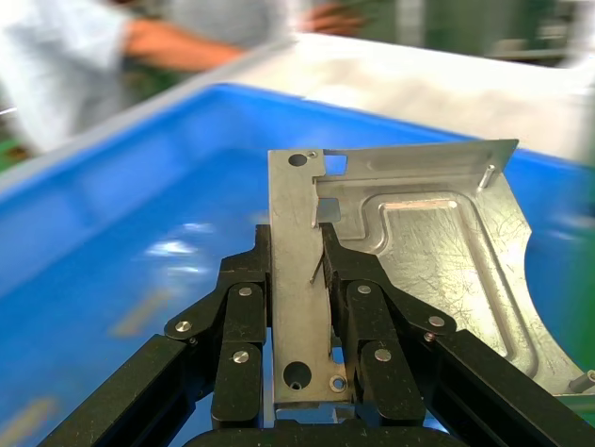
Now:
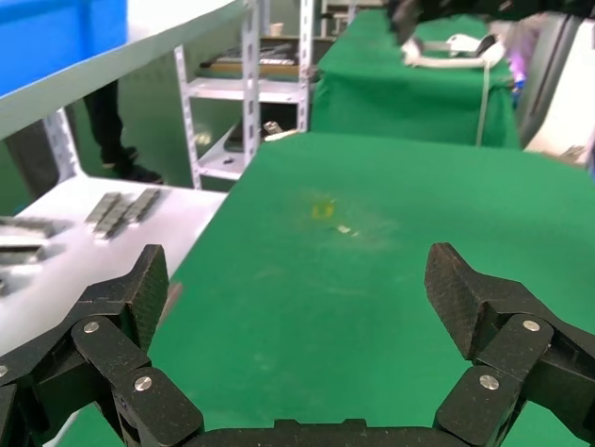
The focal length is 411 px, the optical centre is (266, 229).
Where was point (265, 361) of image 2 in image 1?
out of view
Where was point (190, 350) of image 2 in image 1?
out of view
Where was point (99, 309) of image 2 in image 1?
on the gripper
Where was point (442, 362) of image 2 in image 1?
out of view
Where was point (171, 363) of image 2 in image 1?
out of view
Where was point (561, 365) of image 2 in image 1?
on the gripper
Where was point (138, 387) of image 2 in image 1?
on the gripper
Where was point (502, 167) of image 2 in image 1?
out of view
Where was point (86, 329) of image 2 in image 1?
on the gripper
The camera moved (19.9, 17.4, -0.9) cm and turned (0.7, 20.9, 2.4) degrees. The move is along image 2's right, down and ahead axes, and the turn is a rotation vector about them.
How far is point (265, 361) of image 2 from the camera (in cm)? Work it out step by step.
In image 1: out of view, so can't triangulate
Depth ~ 42.3 cm
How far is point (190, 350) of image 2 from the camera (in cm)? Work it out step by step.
In image 1: out of view, so can't triangulate
Depth ~ 43.5 cm
